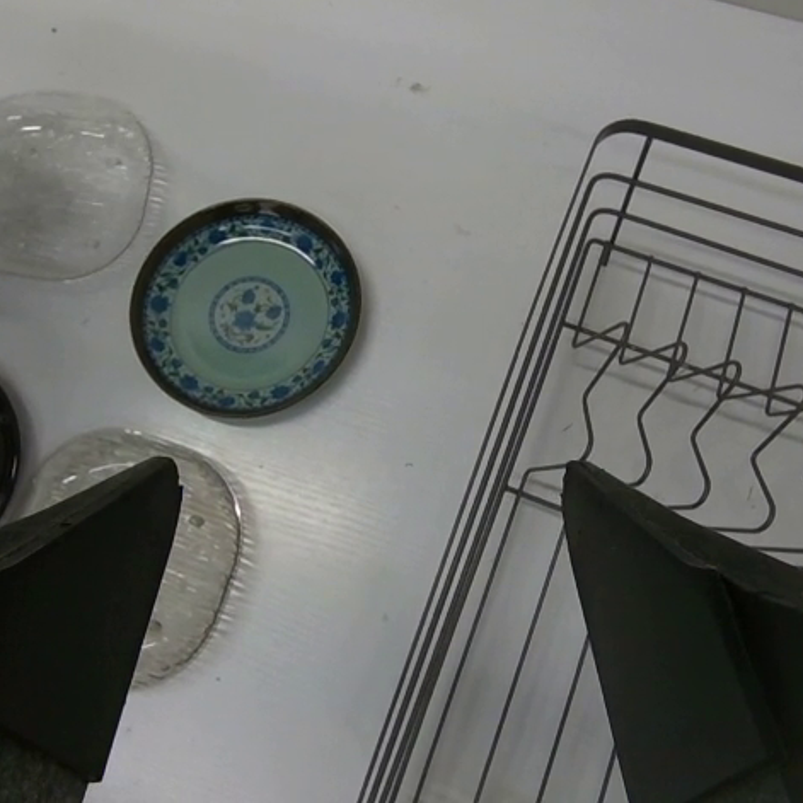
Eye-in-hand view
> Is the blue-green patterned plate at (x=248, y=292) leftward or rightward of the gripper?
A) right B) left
B
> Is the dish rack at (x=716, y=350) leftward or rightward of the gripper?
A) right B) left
A
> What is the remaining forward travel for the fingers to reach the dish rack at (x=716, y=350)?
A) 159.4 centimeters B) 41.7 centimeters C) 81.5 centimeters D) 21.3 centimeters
D
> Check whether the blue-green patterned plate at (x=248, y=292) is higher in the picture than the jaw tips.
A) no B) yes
B
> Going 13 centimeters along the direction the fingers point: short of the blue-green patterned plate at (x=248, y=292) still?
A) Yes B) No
A
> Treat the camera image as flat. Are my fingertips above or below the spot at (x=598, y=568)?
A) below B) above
B
